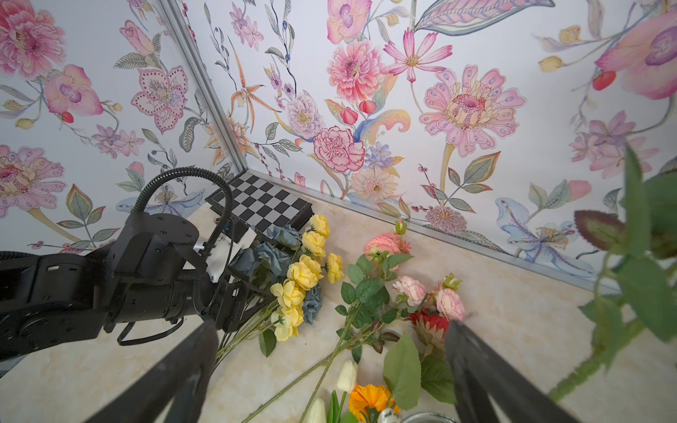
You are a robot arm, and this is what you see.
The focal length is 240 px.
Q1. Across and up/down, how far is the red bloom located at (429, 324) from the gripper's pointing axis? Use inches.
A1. 6.3 inches to the right, 10.0 inches down

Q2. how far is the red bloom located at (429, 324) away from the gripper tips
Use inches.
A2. 14.3 inches

